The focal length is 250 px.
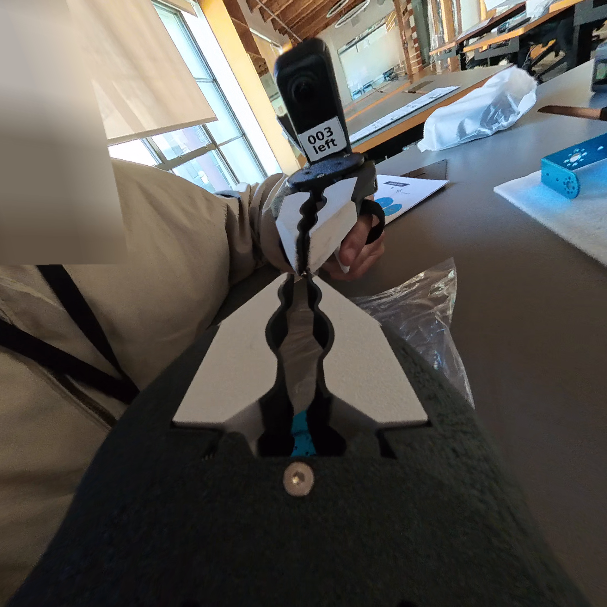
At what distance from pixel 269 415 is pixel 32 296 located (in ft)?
0.837

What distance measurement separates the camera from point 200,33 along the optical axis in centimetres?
365.7

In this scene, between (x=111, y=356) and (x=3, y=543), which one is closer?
(x=3, y=543)

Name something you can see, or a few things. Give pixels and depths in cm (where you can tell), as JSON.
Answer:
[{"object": "clear plastic bag", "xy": [420, 321]}, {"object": "white bag", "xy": [482, 111], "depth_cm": 43.2}, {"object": "paper sheet", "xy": [410, 193], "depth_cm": 42.3}, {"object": "white foam sheet", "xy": [558, 210], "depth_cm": 23.6}, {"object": "blue bracket", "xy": [574, 167]}]

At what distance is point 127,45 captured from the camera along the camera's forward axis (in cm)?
222.7

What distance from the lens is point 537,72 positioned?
94.87 inches

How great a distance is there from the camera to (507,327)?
182 mm

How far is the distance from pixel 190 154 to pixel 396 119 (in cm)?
277.1

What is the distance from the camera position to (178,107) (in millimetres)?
2653

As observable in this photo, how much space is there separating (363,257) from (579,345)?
0.163 meters

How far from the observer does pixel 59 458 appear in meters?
0.213

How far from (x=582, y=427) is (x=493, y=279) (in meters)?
0.126

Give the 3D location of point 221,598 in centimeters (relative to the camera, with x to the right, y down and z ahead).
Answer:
(-1.2, 4.3, 3.7)

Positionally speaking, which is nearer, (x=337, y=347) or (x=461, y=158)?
(x=337, y=347)

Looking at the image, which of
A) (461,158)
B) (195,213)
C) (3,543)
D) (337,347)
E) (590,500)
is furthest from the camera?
(461,158)

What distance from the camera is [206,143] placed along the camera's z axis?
133.48 inches

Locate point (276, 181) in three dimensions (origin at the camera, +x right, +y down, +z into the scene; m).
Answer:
(-0.047, -0.210, 0.438)

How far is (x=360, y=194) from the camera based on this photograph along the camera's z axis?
0.600ft
